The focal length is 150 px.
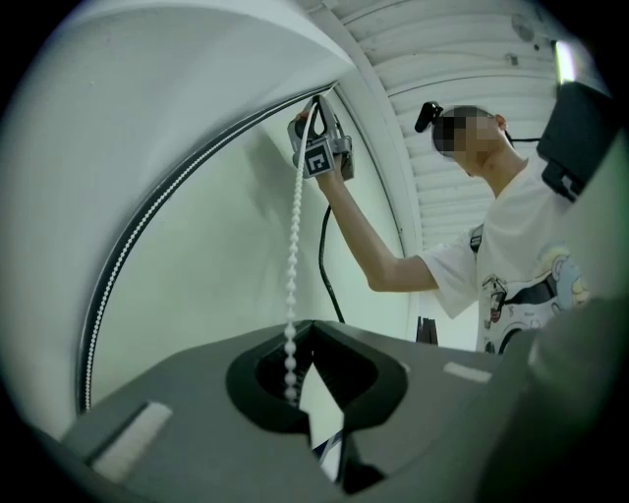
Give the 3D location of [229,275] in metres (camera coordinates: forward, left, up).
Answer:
(0.211, 0.130, -0.039)

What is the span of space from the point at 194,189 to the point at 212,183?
0.03 metres

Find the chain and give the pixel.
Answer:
[294, 227]

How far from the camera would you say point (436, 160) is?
42.33 inches

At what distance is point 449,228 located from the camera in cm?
166.1

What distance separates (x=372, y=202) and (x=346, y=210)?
2.387ft

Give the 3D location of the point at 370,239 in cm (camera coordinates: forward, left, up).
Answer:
(29.9, -11.9, 2.4)

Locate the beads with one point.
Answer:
(290,353)

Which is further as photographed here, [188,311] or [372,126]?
[372,126]

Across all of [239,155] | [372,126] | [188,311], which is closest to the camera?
[188,311]

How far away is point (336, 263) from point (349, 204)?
0.23 m

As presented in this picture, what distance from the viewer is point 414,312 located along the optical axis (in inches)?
89.83

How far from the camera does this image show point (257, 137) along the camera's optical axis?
26.1 cm

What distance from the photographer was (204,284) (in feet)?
0.59

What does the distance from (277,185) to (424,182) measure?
1749mm

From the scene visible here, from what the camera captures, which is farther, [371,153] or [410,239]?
[410,239]

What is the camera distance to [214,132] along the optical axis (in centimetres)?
18.4

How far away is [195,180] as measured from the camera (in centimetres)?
17.3

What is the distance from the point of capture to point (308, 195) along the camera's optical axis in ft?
1.25
